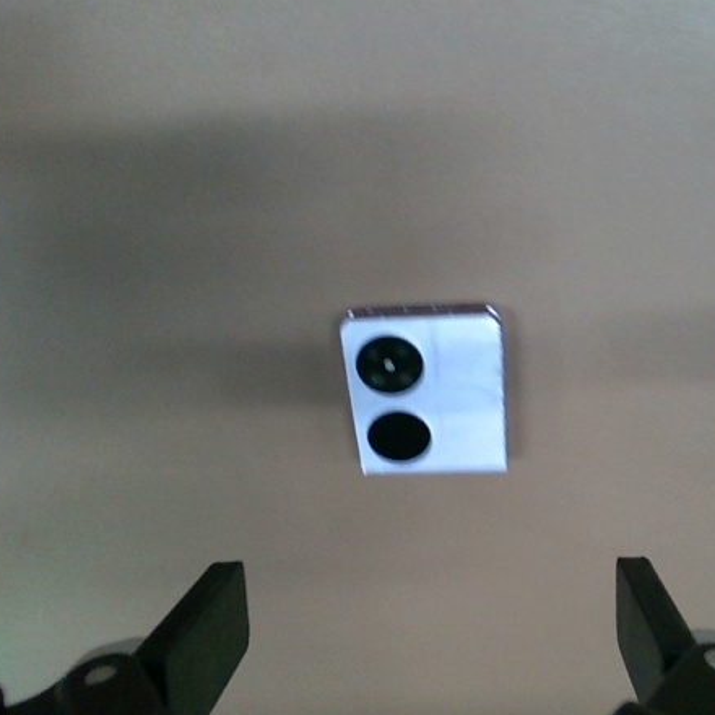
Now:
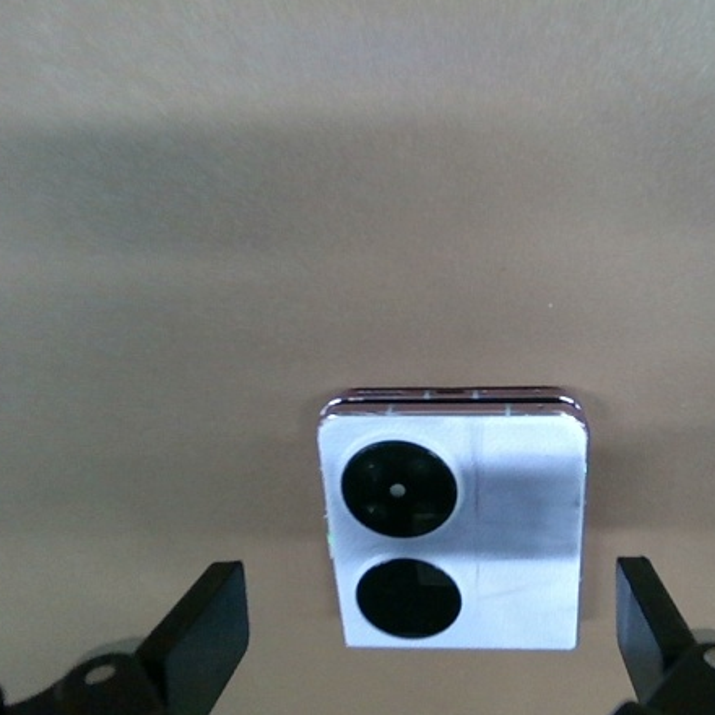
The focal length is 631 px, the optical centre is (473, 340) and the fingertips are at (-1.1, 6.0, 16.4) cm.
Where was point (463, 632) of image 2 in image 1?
[434, 459]
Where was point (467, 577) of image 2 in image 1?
[434, 421]
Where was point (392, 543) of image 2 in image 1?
[387, 401]
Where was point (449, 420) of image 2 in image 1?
[418, 323]
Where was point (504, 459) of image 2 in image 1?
[451, 345]
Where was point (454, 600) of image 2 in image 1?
[427, 437]
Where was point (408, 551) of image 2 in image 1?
[398, 406]
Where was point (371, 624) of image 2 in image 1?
[377, 455]
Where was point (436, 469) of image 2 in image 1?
[411, 352]
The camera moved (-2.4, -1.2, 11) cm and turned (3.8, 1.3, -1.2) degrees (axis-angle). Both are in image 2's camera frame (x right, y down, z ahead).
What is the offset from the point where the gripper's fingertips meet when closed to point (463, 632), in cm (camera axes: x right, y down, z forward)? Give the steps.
Same point in image 1: (434, 459)
Lens distortion: small
Without the rotation = (434, 459) rotated by (-3.8, -1.3, 1.2) degrees = (416, 502)
Disparity in y = 502 − 632 = -130 px
Pixels from centre = 502 − 340 = 162 px
Depth = (focal length × move down − pixels from centre × move ahead) ÷ disparity = (631 × (-1.2) − 162 × 11) ÷ (-130) = (-757.2 − 1782) ÷ (-130) = -2539.2 ÷ (-130) = 19.5 cm
Right of the camera = (x − centre x) × depth ÷ focal length = (463 − 473) × 19.5 ÷ 631 = -0.3 cm
Down from the camera = (y − centre y) × depth ÷ focal length = (632 − 340) × 19.5 ÷ 631 = 9.0 cm
From the fingertips = (right, down, depth) − fingertips = (-0.3, 9.0, 19.5) − (-1.1, 6.0, 16.4) = (0.8, 3.0, 3.1) cm
Between the fingers? no
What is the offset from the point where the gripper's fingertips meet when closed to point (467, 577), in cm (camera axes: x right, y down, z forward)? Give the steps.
Same point in image 1: (434, 421)
Lens distortion: small
Without the rotation = (434, 421) rotated by (-3.8, -1.3, 1.2) degrees = (417, 463)
Disparity in y = 463 − 577 = -114 px
Pixels from centre = 463 − 340 = 123 px
Depth = (focal length × move down − pixels from centre × move ahead) ÷ disparity = (631 × (-1.2) − 123 × 11) ÷ (-114) = (-757.2 − 1353) ÷ (-114) = -2110.2 ÷ (-114) = 18.5 cm
Right of the camera = (x − centre x) × depth ÷ focal length = (467 − 473) × 18.5 ÷ 631 = -0.2 cm
Down from the camera = (y − centre y) × depth ÷ focal length = (577 − 340) × 18.5 ÷ 631 = 6.9 cm
From the fingertips = (right, down, depth) − fingertips = (-0.2, 6.9, 18.5) − (-1.1, 6.0, 16.4) = (0.9, 0.9, 2.1) cm
Between the fingers? no
